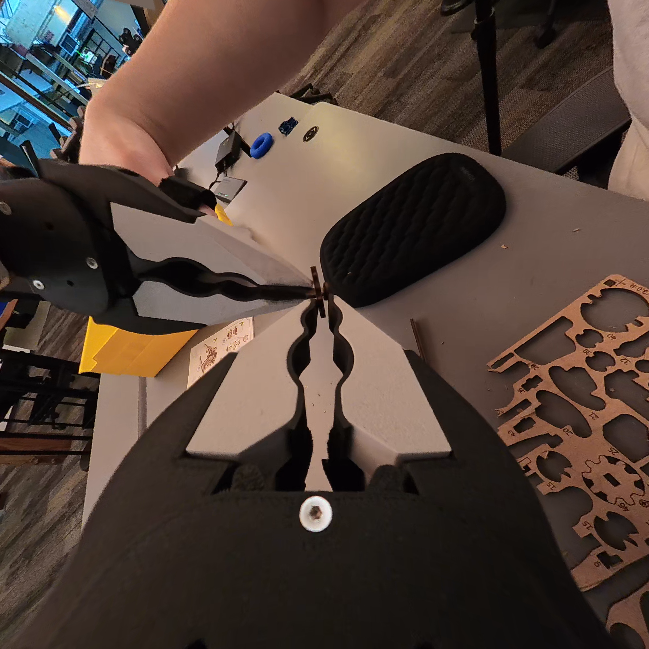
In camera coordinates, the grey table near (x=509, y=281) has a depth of 21.6cm.
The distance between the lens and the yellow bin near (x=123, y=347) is 40.8cm.
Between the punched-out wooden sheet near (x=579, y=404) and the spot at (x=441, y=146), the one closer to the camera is the punched-out wooden sheet near (x=579, y=404).
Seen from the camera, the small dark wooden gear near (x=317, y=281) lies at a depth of 14.8cm.
